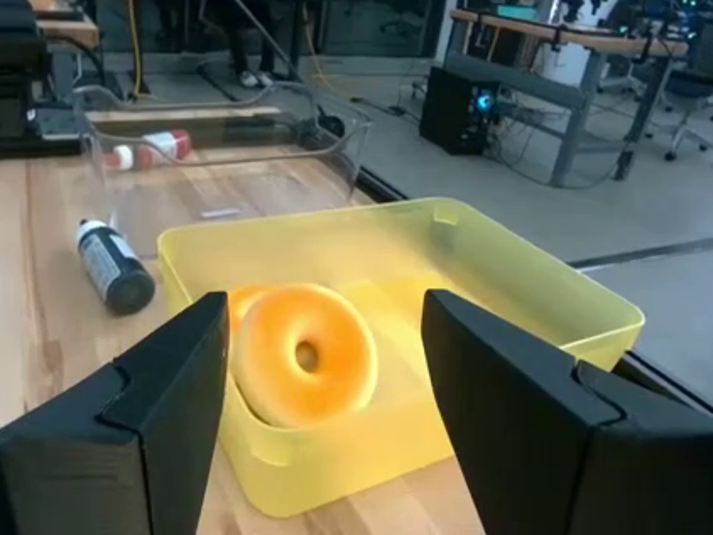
<question>For the small dark bottle near (114, 267) to be kept by the crop, which half of the frame should be trimmed off, left or right?</question>
<answer>right</answer>
<question>Which horizontal direction in the image must a gripper holding the donut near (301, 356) go to deliver it to the small dark bottle near (114, 267), right or left?</question>
<answer>left</answer>
<question>In top-left-origin pixel coordinates, is the y of the donut minus the y of the small dark bottle near (114, 267) positive or negative?</question>
<answer>positive</answer>
